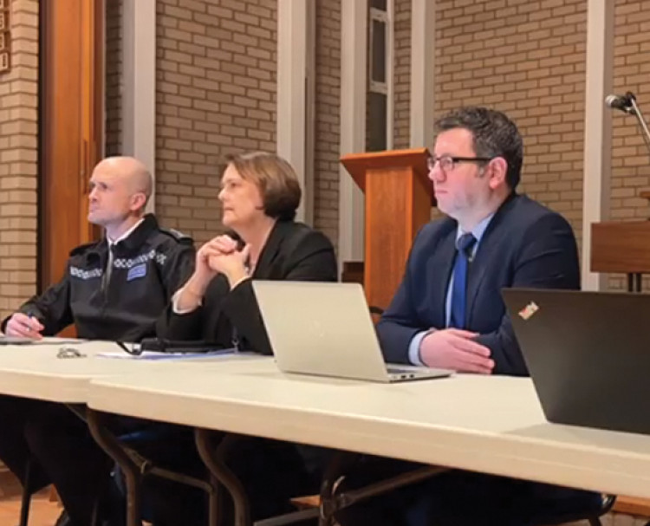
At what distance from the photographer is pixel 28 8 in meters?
5.03

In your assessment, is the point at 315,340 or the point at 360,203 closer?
the point at 315,340

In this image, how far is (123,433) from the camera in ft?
8.21

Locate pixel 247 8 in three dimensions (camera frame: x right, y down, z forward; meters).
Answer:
(-0.49, -1.62, 6.55)

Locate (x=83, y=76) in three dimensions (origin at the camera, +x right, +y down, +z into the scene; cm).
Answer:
(-121, -93, 516)

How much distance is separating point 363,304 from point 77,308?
1758mm

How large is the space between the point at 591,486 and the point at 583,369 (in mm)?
173

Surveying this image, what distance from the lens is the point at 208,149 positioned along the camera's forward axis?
20.9 feet

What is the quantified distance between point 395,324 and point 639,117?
300cm

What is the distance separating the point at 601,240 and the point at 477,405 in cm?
450

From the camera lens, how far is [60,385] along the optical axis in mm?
1874

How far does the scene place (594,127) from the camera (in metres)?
7.10

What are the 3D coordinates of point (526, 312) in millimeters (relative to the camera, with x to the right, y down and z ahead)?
(251, 62, 1284)

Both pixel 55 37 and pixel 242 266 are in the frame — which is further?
pixel 55 37

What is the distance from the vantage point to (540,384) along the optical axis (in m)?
1.32

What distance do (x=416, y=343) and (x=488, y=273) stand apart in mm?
234

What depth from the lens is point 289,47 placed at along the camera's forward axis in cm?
675

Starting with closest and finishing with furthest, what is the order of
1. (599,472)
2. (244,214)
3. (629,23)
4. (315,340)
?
(599,472) → (315,340) → (244,214) → (629,23)

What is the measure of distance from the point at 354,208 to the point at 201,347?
16.8 ft

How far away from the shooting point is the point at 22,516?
2.89 m

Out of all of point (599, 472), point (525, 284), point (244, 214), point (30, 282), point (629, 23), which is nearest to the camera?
point (599, 472)

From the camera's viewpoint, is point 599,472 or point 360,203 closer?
point 599,472

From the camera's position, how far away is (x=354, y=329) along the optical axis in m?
1.76
